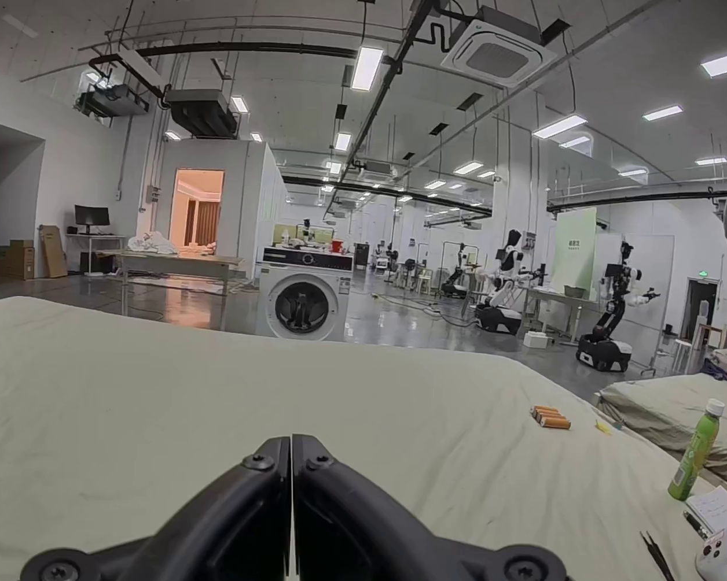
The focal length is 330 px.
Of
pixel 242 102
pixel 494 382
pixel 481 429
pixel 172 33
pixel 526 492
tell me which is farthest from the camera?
pixel 242 102

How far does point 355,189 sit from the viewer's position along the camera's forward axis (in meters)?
7.996

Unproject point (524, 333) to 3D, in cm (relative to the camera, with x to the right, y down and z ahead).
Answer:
(266.6, 67.2, 503.6)

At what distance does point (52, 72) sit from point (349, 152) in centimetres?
799.6

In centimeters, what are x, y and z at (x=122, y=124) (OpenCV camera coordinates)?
(-479.4, -358.2, 497.5)

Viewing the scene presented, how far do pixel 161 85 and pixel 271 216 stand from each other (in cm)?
397.9

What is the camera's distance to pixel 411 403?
671mm

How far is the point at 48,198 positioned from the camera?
11.445 feet

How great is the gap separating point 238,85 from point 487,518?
31.863 feet

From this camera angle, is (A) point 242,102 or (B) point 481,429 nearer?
(B) point 481,429

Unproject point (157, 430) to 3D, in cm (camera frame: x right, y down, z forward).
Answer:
(-30.2, 21.6, 39.7)

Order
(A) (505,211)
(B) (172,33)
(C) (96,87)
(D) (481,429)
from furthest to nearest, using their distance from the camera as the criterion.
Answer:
1. (A) (505,211)
2. (B) (172,33)
3. (C) (96,87)
4. (D) (481,429)

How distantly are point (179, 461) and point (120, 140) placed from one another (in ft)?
24.289

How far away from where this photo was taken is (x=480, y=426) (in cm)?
60.1

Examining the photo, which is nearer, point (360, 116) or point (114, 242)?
point (114, 242)

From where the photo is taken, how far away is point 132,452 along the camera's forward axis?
1.088 ft

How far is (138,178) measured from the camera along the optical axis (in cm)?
525.8

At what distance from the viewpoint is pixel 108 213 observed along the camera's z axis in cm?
475.0

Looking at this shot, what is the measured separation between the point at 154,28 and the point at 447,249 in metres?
8.291

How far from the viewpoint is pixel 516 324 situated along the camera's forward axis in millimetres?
4652

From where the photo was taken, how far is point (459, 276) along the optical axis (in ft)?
26.134

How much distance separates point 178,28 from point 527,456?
7481 millimetres

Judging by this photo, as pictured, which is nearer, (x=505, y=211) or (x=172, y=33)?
(x=172, y=33)
